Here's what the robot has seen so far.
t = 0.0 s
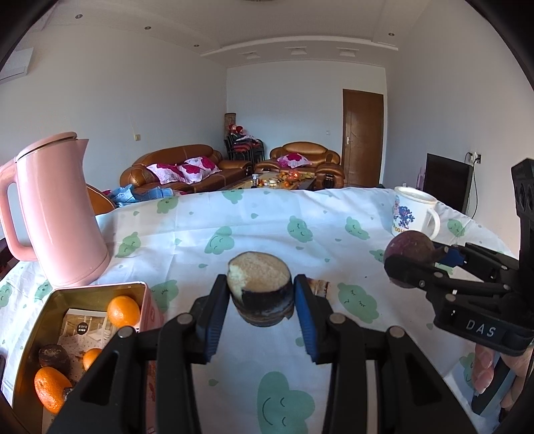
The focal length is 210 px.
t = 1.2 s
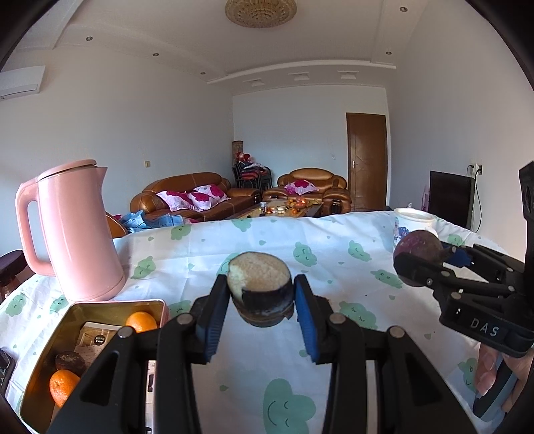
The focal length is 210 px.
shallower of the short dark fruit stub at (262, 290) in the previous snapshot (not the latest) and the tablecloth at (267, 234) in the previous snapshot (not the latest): The short dark fruit stub.
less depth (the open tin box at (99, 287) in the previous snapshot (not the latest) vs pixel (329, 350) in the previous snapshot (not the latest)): Pixel (329, 350) in the previous snapshot (not the latest).
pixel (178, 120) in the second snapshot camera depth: 286.5 cm.
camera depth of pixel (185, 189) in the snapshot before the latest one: 206.6 cm.
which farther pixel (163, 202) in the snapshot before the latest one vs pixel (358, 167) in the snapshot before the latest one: Pixel (358, 167) in the snapshot before the latest one.
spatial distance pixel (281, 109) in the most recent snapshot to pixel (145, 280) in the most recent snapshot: 456.5 cm.
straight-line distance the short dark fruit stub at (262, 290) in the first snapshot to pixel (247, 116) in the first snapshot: 468.5 cm.
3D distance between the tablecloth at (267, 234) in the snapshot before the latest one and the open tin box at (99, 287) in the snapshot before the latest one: 27.7 cm.
